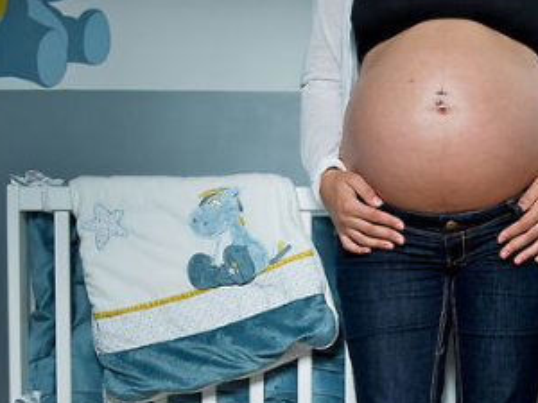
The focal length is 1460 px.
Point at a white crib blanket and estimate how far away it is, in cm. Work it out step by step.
Location: (198, 280)
Edges: (83, 264), (332, 300)
Apparent span = √((332 − 83)² + (300 − 264)²) = 252 px
Actual span ≈ 43.9 cm
Depth = focal length × actual span / apparent span = 1460 × 43.9 / 252 = 254.3 cm
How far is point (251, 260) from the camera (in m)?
2.53
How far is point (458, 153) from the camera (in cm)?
221.2
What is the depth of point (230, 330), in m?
2.53
